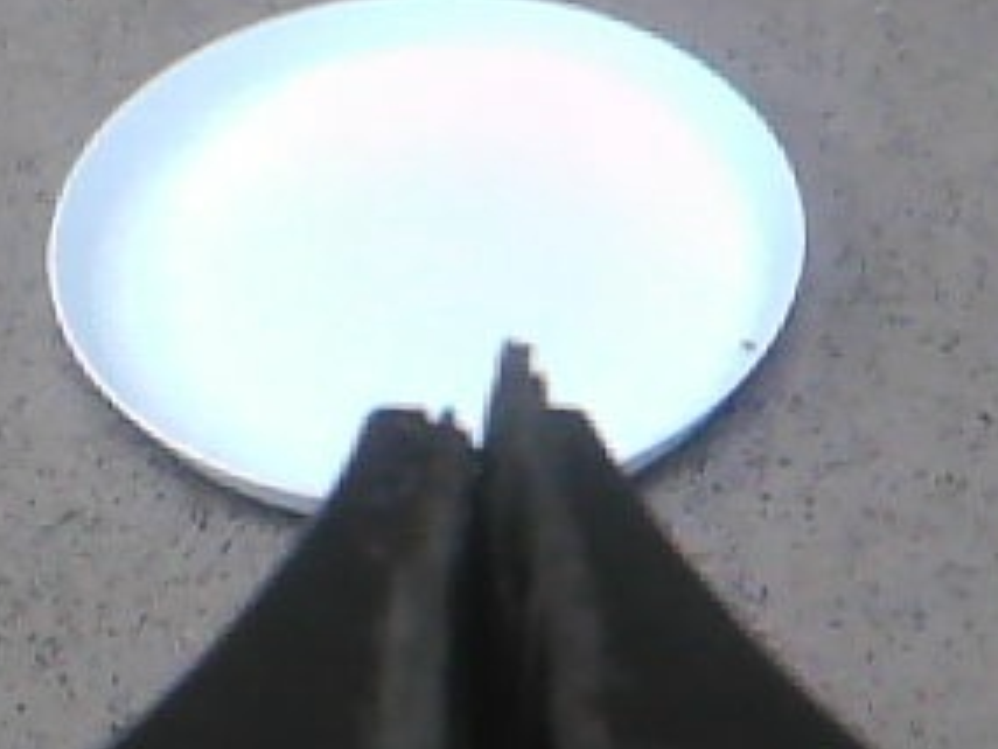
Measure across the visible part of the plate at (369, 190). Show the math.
Physical span ≈ 18.2 cm
Edges: (50, 289), (797, 194)
Apparent span = √((797 − 50)² + (289 − 194)²) = 753 px
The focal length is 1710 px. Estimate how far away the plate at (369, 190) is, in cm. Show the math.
Distance = focal length × physical span ÷ apparent span = 1710 × 18.2 ÷ 753 = 41.3 cm
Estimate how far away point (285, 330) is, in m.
0.42
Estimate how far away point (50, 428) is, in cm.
39.8
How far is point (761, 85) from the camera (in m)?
0.49
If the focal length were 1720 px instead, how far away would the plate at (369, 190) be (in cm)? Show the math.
Distance = focal length × physical span ÷ apparent span = 1720 × 18.2 ÷ 753 = 41.6 cm
